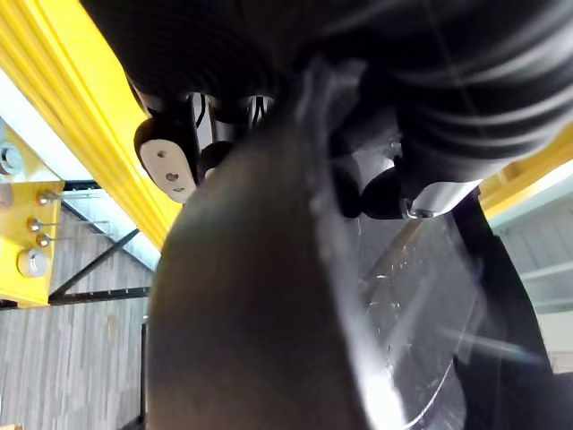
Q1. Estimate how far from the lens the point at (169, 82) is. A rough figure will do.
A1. Roughly 3 in.

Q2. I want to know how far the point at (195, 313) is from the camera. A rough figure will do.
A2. Roughly 3 in.

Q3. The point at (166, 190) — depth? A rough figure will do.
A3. Roughly 4 in.

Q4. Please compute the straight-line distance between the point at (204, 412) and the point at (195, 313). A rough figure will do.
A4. Roughly 1 in.

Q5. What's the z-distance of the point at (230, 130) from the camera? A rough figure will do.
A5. Roughly 4 in.

